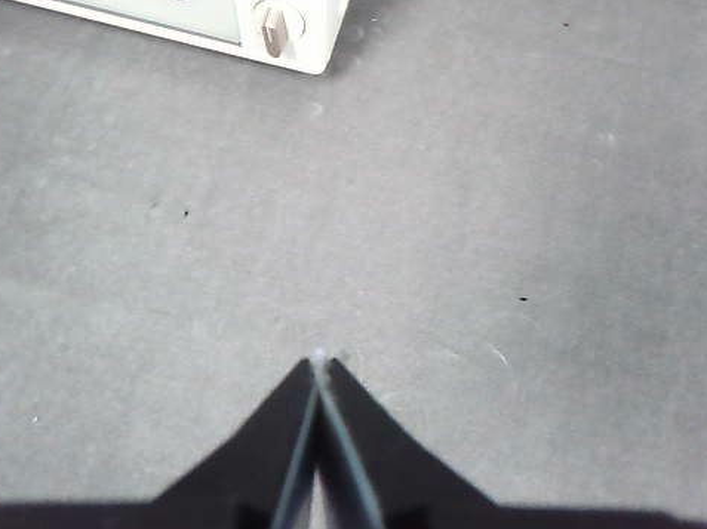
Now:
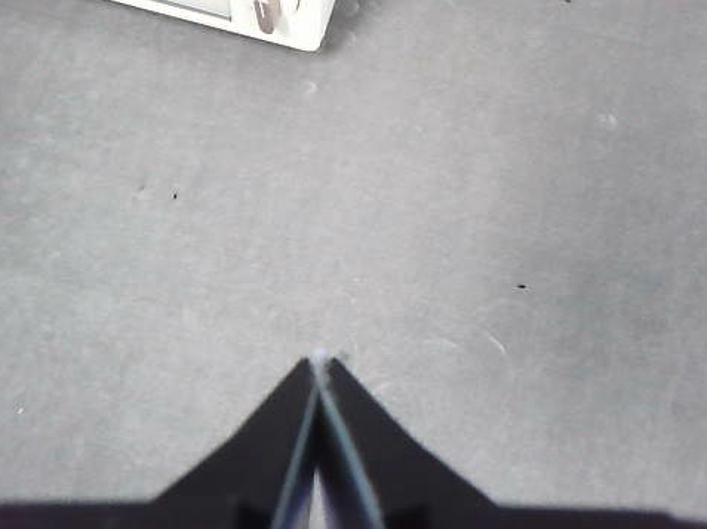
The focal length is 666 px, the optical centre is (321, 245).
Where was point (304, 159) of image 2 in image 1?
[310, 177]
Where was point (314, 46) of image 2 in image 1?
[320, 69]
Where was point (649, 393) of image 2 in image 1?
[651, 404]
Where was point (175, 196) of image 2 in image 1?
[187, 213]
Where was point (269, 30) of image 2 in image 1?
[276, 54]
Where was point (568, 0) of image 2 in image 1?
[566, 24]
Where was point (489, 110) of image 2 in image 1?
[490, 129]
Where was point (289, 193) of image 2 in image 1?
[296, 209]
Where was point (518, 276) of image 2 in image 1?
[519, 289]
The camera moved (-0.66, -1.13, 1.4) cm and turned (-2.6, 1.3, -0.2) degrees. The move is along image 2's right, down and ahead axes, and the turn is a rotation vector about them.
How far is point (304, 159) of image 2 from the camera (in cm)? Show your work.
In image 1: (310, 177)
Lens distortion: small
Without the rotation = (310, 177) rotated by (2.6, -1.3, 0.2) degrees = (295, 146)
Disparity in y = 146 - 159 = -13 px
Pixels from centre = 146 - 245 = -99 px
Depth = (focal length * move down - pixels from centre * move ahead) / disparity = (666 * (-1.13) - (-99) * 1.4) / (-13) = (-752.58 - (-138.6)) / (-13) = -613.98 / (-13) = 47.2 cm
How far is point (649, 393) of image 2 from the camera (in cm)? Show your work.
In image 1: (651, 404)
Lens distortion: small
Without the rotation = (651, 404) rotated by (2.6, -1.3, 0.2) degrees = (629, 372)
Disparity in y = 372 - 393 = -21 px
Pixels from centre = 372 - 245 = 127 px
Depth = (focal length * move down - pixels from centre * move ahead) / disparity = (666 * (-1.13) - 127 * 1.4) / (-21) = (-752.58 - 177.8) / (-21) = -930.38 / (-21) = 44.3 cm
